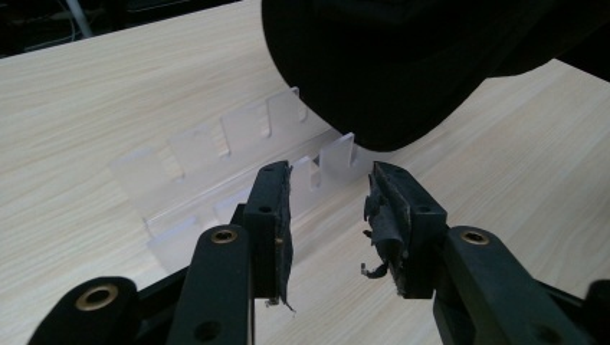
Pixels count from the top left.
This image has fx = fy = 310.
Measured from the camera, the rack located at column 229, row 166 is 25.4 centimetres away.
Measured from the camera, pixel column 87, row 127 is 30.7 centimetres away.
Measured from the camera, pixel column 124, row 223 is 24.4 centimetres away.
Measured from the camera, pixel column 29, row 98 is 32.8 centimetres away.
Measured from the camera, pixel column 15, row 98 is 32.7 centimetres away.
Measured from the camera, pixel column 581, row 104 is 38.0 centimetres away.
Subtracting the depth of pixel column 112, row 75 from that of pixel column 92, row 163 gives -8.3 centimetres.
